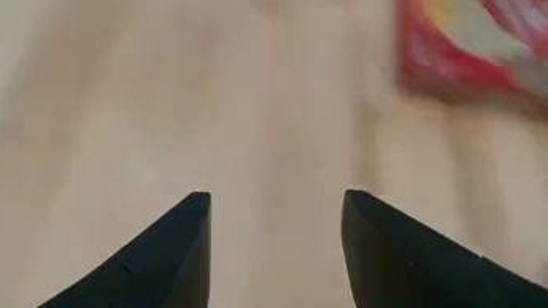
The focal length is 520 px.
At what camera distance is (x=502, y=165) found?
27.9 cm

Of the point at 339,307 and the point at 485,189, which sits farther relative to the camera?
the point at 485,189

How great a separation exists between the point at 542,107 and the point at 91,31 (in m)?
0.263

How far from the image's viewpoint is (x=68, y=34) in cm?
29.1

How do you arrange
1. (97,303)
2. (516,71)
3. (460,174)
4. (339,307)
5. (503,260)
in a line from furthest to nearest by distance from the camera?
(516,71)
(460,174)
(503,260)
(339,307)
(97,303)

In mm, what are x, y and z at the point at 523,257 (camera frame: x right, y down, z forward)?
(112, 46, 249)

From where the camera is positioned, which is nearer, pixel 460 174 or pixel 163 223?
pixel 163 223

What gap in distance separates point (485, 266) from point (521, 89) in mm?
251

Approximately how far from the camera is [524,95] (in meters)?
0.294

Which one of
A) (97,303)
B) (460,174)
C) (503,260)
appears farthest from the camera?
(460,174)

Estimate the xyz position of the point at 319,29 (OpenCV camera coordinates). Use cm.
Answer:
(2.7, -7.6, 32.1)

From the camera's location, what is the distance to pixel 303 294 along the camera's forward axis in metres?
0.222

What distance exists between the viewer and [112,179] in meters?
0.240

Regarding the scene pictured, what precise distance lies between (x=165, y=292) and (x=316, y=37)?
269 millimetres

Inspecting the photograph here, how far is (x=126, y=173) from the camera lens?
243mm

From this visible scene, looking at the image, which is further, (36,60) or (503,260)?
(36,60)

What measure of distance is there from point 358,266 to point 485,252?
0.571 feet

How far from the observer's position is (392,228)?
0.087 metres

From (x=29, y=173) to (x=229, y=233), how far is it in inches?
3.83

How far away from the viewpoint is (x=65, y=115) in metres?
0.257

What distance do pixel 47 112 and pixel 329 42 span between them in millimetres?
167

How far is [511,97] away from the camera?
0.310 metres

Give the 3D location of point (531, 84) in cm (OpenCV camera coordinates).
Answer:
(14.1, -3.9, 29.8)
